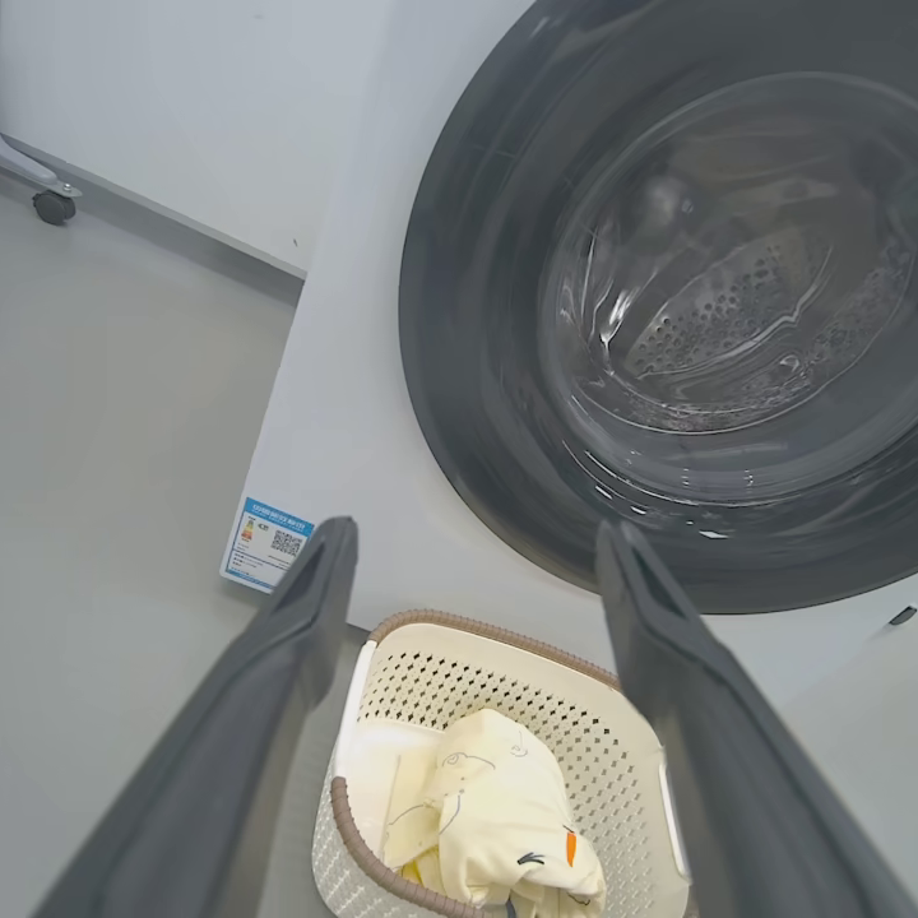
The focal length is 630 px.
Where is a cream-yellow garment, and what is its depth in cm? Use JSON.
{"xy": [482, 839], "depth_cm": 41.7}
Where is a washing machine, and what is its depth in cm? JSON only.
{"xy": [743, 282], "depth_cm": 43.6}
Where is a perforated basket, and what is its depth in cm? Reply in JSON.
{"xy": [443, 667], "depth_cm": 54.6}
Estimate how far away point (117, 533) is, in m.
0.615
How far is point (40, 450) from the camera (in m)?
0.655
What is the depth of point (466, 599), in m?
0.576
